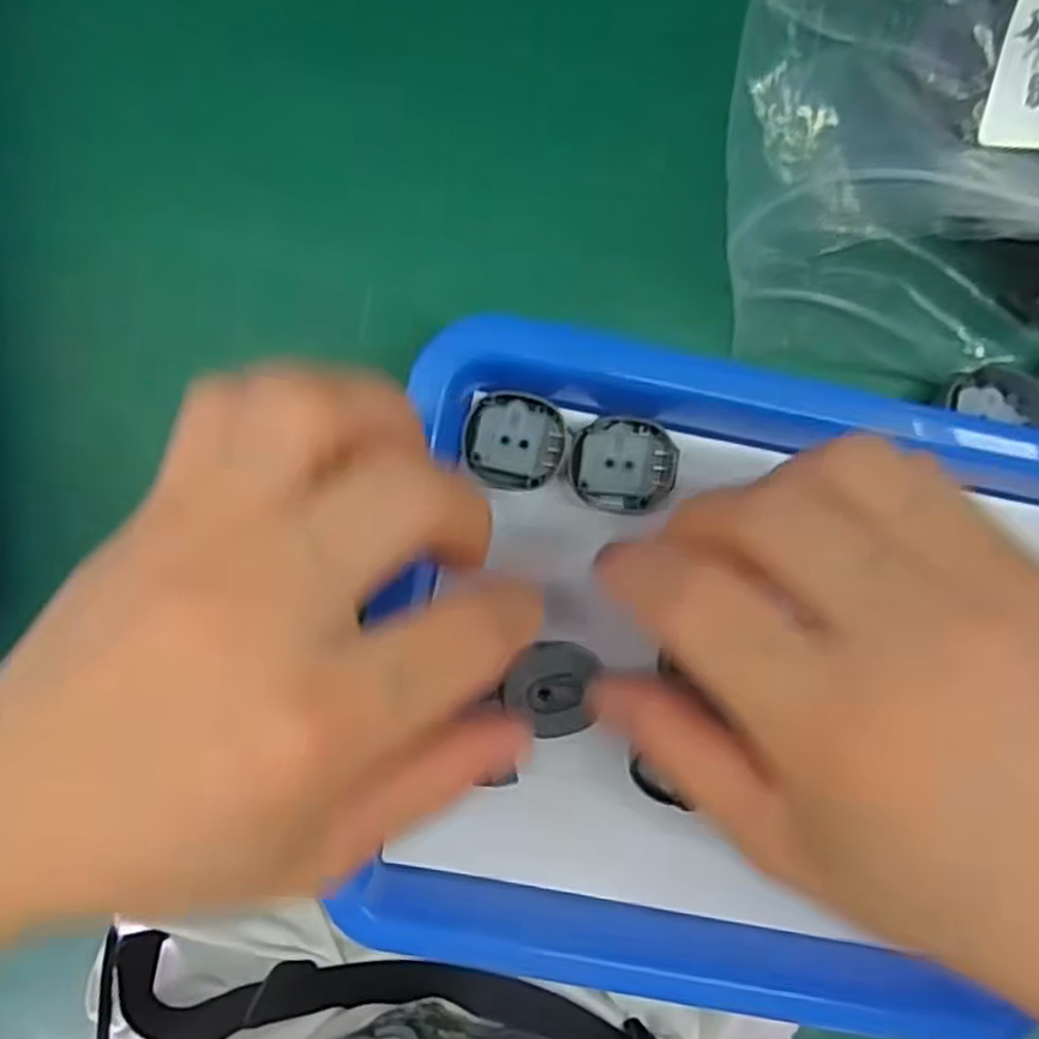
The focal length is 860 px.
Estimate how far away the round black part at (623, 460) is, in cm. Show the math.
Edges: (569, 465), (677, 465)
True size ~ 2.9 cm
Size in pixels = 677 - 569 = 108 px
Distance from the camera = focal length * true size / size in pixels = 860 * 2.9 / 108 = 23.1 cm
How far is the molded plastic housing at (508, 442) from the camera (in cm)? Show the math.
Edges: (462, 441), (566, 441)
True size ~ 2.8 cm
Size in pixels = 566 - 462 = 104 px
Distance from the camera = focal length * true size / size in pixels = 860 * 2.8 / 104 = 23.2 cm
